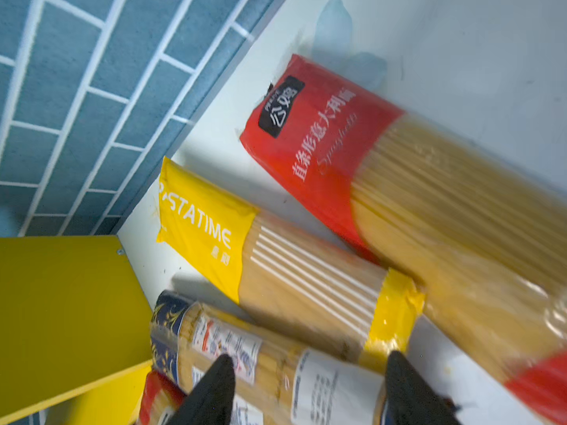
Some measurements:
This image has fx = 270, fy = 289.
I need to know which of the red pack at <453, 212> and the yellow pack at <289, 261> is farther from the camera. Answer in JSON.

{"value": "yellow pack"}

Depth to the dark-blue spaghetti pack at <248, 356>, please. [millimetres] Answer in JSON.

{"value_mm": 185}

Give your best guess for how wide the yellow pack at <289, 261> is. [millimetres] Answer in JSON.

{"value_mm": 78}

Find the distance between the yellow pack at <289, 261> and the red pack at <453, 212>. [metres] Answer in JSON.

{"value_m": 0.102}

